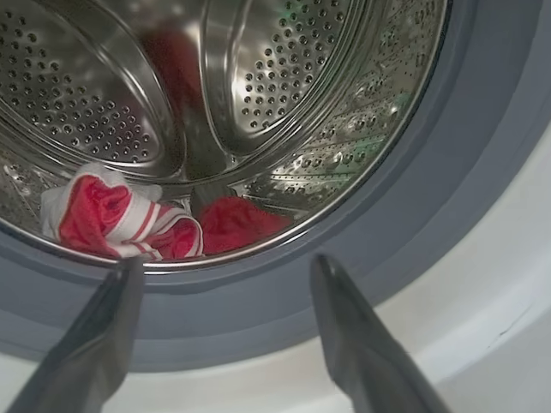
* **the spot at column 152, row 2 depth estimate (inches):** 18
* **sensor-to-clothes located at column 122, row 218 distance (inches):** 11
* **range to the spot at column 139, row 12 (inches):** 18
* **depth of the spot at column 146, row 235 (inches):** 11
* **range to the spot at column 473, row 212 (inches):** 9
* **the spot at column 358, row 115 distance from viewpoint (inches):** 19
